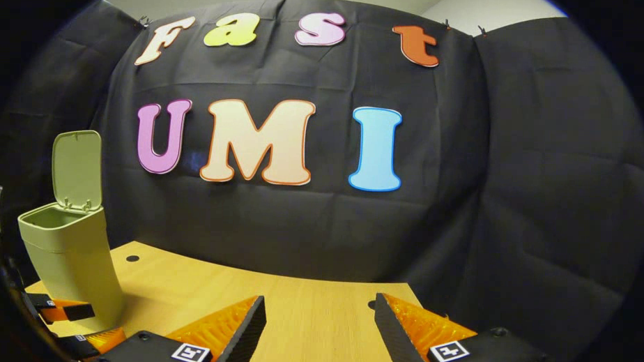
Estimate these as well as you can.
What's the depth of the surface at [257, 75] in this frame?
665 mm
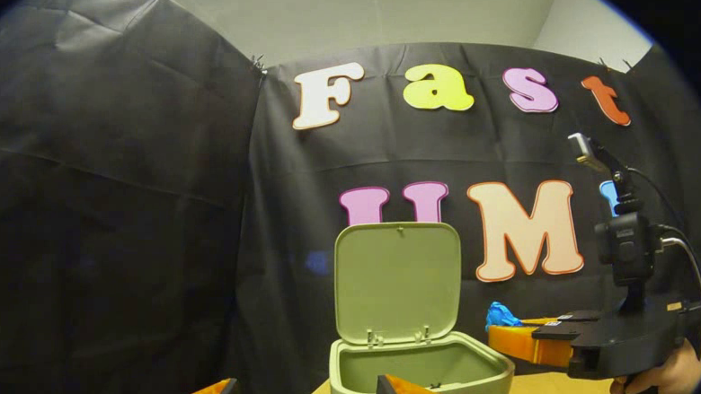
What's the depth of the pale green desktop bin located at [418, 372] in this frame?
381 mm
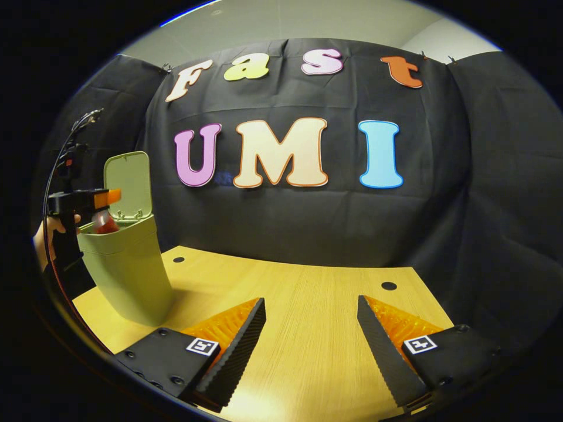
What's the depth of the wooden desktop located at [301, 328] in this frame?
346 mm
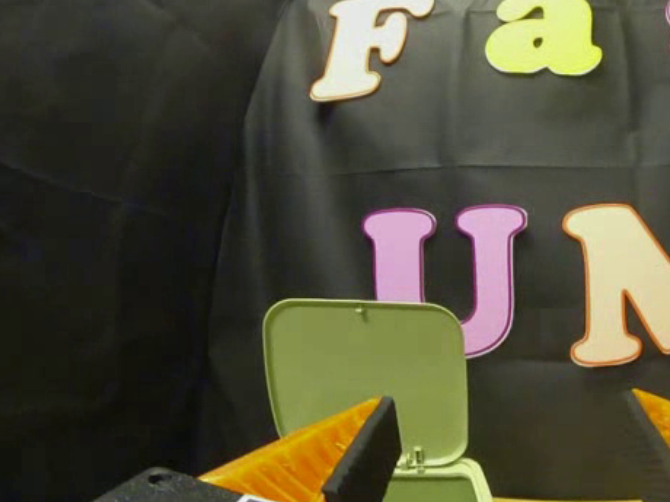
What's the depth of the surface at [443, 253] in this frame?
809 mm
